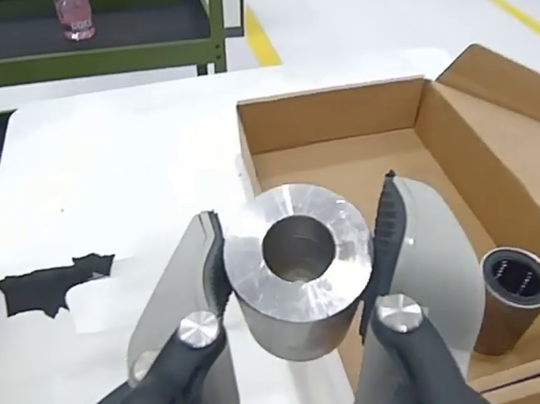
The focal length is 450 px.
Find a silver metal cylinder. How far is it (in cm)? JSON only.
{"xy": [299, 248], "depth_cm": 12.3}
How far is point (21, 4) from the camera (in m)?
1.07
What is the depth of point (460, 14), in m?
2.23
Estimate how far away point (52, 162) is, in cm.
47.9
